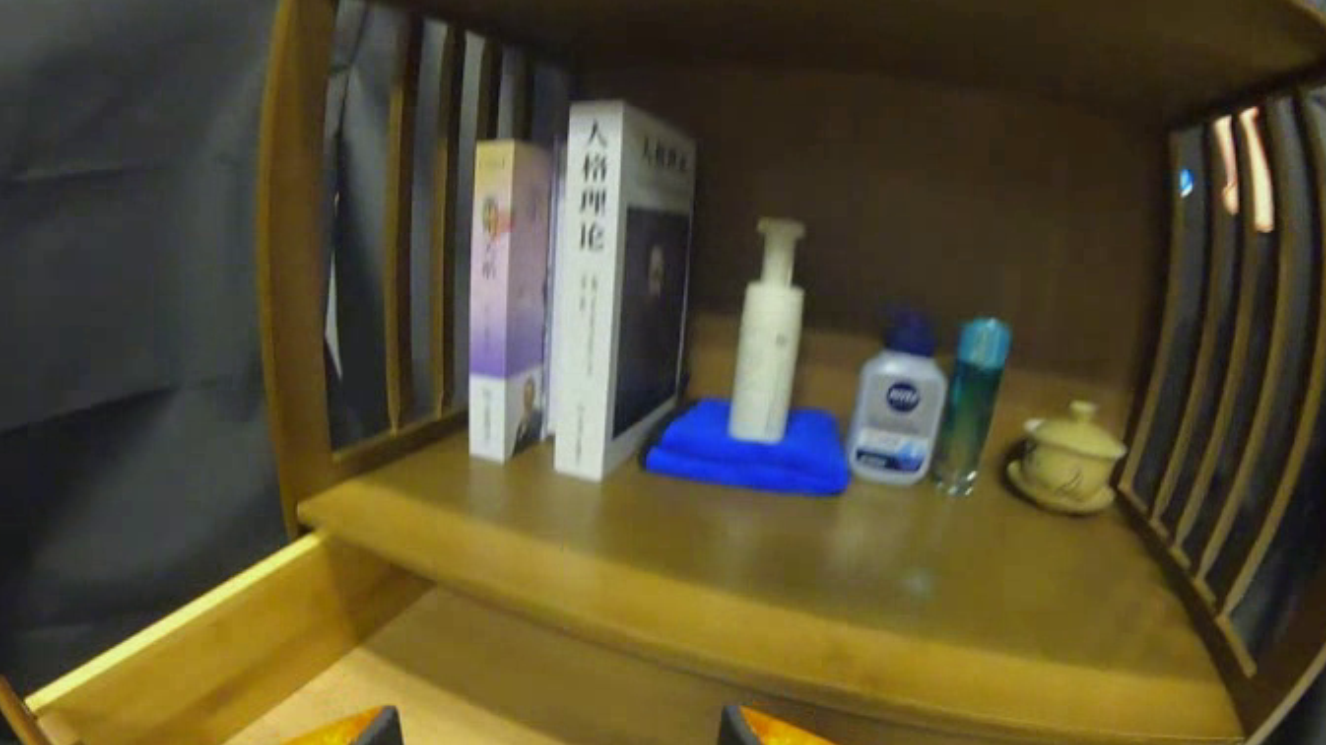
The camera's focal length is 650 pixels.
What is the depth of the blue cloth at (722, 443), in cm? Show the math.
True size ≈ 12.3 cm
Edge pixels: (658, 438), (841, 454)
Size in the image = √((841 − 658)² + (454 − 438)²) = 184 px
Distance from the camera = focal length × true size ÷ size in the image = 650 × 12.3 ÷ 184 = 43.5 cm
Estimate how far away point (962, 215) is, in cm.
41.1
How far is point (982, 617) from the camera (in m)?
0.26
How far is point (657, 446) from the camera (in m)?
0.44
